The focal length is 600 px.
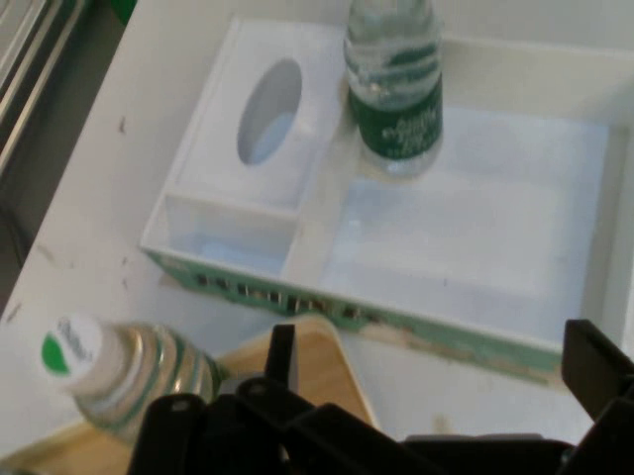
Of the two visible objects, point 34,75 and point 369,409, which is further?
point 34,75

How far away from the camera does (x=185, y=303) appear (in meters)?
0.468

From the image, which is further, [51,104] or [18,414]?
[51,104]

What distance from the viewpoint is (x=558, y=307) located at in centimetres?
40.5

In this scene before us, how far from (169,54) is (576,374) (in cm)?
51.1

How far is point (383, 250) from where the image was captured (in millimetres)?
447

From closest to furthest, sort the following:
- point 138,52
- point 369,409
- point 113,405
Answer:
point 113,405 → point 369,409 → point 138,52

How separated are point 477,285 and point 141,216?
282mm

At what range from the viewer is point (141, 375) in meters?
0.283

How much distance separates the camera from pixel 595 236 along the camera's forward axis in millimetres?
418

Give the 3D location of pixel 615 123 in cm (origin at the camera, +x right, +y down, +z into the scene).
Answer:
(21.8, -8.4, 44.4)

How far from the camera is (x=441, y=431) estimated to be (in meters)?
0.391

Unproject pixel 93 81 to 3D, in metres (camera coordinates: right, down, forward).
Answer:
(-0.312, -0.217, 0.841)

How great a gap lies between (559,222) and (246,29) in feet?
0.894

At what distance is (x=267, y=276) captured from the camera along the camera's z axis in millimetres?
375

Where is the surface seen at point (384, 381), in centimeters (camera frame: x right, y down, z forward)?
(4.6, 9.9, 41.0)

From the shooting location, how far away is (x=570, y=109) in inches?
17.50

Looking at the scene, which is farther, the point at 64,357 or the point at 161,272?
the point at 161,272

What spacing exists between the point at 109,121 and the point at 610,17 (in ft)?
1.451

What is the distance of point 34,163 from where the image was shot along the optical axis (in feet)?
2.573

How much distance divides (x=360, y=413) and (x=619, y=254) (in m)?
0.203

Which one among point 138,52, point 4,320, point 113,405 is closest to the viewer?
point 113,405

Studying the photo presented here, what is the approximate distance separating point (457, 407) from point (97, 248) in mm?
315
